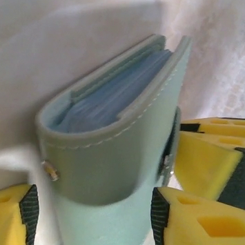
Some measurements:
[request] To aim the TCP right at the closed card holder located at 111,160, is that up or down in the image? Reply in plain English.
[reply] To line up on the closed card holder located at 111,160, the camera view shows the gripper should go up.
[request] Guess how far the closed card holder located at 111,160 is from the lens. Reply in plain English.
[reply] From the viewpoint of this photo, the closed card holder located at 111,160 is 8.1 cm away.
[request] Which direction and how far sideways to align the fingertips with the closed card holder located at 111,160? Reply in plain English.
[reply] The TCP must translate sideways to align with the closed card holder located at 111,160, by 0.5 cm right.
